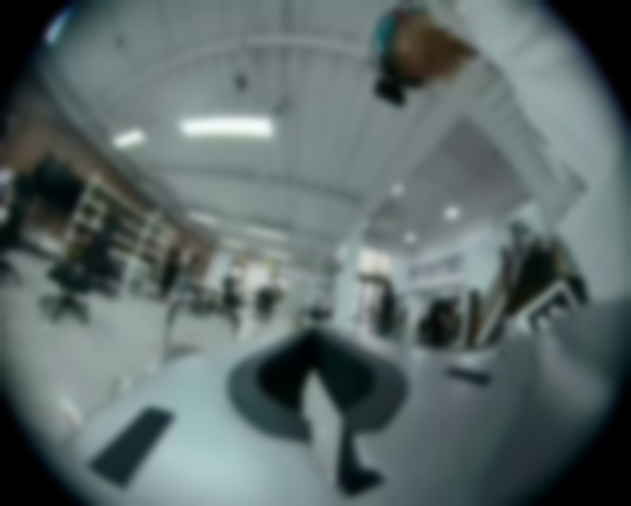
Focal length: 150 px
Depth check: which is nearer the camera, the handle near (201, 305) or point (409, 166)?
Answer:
The handle near (201, 305)
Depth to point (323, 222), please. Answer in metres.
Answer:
3.57 m
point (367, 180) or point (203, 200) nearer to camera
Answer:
Point (367, 180)
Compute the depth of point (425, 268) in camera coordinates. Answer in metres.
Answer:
5.38 m
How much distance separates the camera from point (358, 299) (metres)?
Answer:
5.53 m
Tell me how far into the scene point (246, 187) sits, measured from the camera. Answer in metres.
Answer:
2.70 m
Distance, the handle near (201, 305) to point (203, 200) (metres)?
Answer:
3.91 m
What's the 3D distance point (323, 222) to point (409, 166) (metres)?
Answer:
2.37 m
